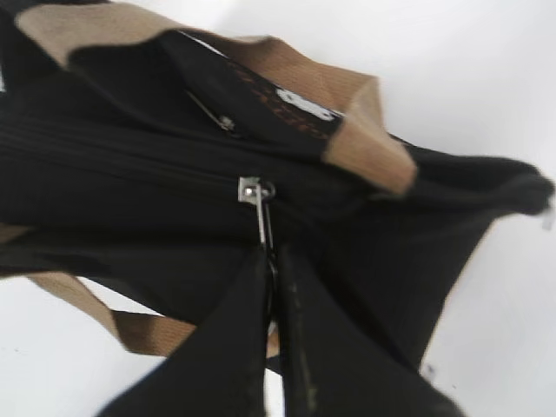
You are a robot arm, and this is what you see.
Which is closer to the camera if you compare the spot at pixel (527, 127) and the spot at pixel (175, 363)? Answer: spot at pixel (175, 363)
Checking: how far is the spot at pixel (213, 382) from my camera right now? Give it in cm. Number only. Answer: 6.2
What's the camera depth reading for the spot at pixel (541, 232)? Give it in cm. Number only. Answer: 27.3
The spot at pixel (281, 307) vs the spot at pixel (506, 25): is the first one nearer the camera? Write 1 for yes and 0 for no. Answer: 1
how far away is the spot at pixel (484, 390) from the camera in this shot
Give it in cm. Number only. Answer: 27.3
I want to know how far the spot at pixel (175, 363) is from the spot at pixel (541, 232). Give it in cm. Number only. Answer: 27.5
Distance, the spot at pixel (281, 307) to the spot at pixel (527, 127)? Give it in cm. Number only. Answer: 24.7
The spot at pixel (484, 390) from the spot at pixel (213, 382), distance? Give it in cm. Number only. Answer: 27.2
